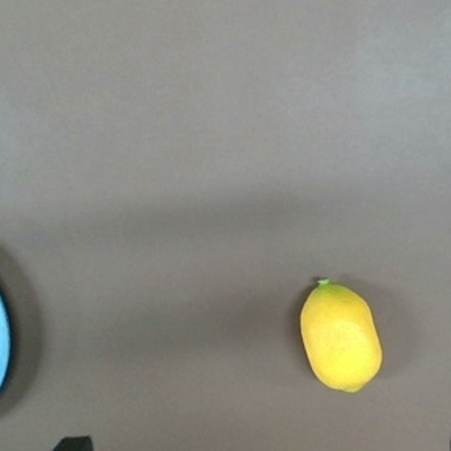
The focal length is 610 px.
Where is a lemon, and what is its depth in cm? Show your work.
Position in the image: (336, 317)
Edge pixels: (324, 280), (355, 390)
Span in pixels = √((355 − 324)² + (390 − 280)²) = 114 px
True span ≈ 8.8 cm
Distance = focal length × true span / span in pixels = 610 × 8.8 / 114 = 47.1 cm
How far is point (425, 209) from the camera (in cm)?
49.7
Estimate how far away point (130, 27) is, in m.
0.490
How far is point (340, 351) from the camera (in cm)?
45.7
